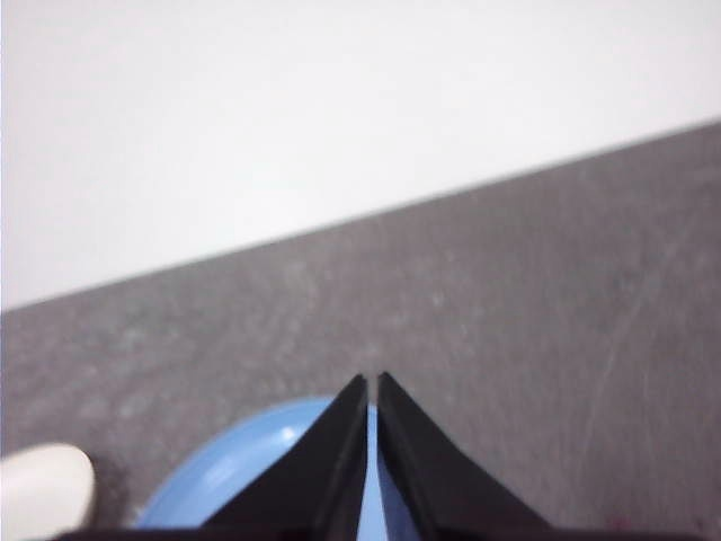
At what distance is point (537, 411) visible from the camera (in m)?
0.344

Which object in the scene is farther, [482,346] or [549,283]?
[549,283]

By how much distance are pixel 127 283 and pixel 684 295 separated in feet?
2.471

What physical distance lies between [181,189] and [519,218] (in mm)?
474

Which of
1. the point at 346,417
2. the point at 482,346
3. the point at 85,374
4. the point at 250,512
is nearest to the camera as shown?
the point at 250,512

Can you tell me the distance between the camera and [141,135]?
702 millimetres

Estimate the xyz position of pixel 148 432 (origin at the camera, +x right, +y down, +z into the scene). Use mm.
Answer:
(-196, 145, 452)

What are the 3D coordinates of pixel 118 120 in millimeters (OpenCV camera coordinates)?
(-339, -202, 692)

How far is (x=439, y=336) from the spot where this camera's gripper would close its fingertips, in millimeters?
333

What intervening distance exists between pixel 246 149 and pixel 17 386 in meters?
0.407

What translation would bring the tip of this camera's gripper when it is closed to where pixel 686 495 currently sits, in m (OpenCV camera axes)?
(0.165, 0.089, 0.143)

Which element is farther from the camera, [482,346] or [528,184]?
[528,184]

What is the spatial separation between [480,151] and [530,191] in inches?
3.57

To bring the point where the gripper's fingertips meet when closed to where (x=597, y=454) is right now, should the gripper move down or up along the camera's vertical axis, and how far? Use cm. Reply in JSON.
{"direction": "down", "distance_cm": 8.1}

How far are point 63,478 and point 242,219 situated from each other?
0.431 metres

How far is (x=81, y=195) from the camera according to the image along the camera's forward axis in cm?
74.7

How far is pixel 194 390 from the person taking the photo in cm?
48.8

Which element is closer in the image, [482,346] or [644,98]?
[482,346]

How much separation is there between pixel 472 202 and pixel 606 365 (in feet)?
1.196

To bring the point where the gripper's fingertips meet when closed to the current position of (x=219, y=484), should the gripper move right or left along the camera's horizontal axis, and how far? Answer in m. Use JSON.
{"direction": "left", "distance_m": 0.108}

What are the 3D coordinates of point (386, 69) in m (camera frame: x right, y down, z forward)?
(0.022, -0.256, 0.653)

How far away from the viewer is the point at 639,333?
38.1 cm

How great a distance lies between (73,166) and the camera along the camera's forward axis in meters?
0.725

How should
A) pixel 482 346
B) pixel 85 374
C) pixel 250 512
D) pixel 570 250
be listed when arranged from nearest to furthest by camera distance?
pixel 250 512
pixel 482 346
pixel 570 250
pixel 85 374

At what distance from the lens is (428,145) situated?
0.701m

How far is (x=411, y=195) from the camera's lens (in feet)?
2.420

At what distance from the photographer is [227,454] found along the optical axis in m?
0.382
